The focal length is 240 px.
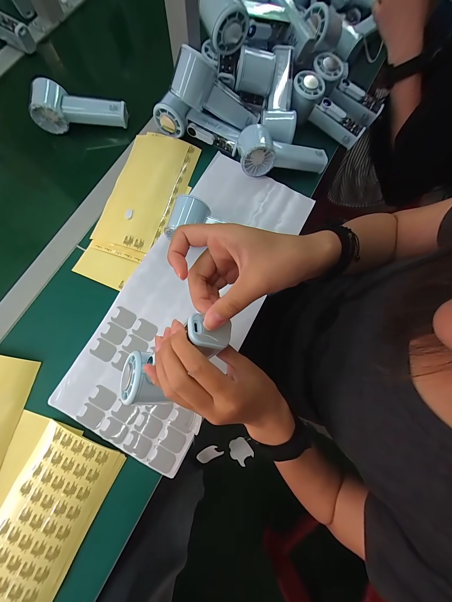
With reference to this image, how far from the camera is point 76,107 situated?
406mm

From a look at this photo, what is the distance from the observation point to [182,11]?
1.174 feet

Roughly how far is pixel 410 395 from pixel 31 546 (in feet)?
1.47

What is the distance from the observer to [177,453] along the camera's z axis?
315 mm

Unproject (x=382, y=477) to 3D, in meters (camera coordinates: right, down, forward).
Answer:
(0.140, 0.157, 0.210)

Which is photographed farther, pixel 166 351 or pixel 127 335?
pixel 127 335

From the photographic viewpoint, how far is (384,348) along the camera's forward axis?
0.763 ft

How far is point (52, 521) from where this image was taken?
0.29 metres

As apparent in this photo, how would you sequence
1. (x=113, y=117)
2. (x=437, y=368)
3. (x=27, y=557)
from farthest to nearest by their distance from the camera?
(x=113, y=117) > (x=27, y=557) > (x=437, y=368)

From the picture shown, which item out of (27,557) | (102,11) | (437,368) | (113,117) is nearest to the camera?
(437,368)

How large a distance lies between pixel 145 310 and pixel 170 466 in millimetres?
213

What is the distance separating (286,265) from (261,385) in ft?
0.38

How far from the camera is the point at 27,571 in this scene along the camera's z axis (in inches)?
10.75

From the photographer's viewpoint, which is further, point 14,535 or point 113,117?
point 113,117

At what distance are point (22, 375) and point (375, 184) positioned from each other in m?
0.90

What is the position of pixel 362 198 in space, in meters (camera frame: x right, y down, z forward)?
(0.409, -0.307, 0.706)

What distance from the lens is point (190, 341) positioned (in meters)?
0.19

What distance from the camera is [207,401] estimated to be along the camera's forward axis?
193mm

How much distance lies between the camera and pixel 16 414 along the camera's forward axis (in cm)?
32.1

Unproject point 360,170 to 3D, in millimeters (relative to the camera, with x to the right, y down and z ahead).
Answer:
(386, -375, 677)

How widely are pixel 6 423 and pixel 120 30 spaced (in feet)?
3.16

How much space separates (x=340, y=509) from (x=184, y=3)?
0.71m
